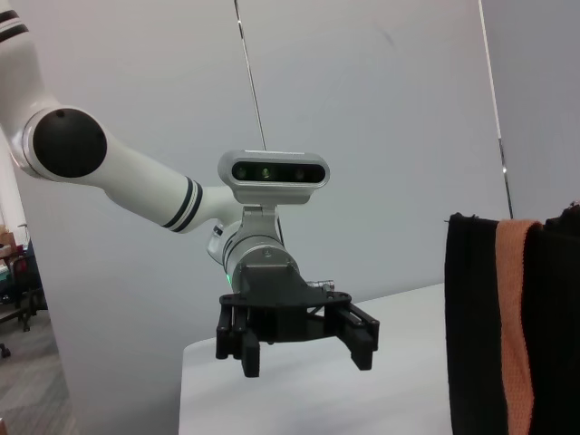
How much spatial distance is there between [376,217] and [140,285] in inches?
16.29

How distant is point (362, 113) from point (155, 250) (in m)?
0.416

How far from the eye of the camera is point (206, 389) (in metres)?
0.685

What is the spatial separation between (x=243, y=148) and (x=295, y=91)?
0.130 meters

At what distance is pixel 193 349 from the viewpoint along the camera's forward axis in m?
0.857

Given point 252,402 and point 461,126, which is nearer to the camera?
point 252,402

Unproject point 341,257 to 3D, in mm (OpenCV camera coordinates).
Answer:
(78, 68, 955)

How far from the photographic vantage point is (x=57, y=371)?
3.038 metres

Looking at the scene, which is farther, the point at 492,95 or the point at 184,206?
the point at 492,95

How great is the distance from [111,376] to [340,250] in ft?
1.415

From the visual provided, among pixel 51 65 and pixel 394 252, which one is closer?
pixel 51 65

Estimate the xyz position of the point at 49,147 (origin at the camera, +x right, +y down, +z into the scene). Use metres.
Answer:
(-0.199, -0.057, 0.445)

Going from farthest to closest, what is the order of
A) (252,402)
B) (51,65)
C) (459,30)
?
1. (459,30)
2. (51,65)
3. (252,402)

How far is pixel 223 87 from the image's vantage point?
35.26 inches

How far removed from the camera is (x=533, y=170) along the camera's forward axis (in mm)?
915

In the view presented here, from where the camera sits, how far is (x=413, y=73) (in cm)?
95.0

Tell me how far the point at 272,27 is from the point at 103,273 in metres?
0.484

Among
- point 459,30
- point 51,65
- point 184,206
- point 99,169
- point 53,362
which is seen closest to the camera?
point 99,169

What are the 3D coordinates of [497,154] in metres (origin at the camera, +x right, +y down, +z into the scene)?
(0.361, -0.115, 0.989)

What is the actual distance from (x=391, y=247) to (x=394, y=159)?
0.154 meters

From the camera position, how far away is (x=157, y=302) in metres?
0.905

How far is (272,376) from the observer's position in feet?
2.257

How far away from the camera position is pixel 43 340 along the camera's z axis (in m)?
3.723
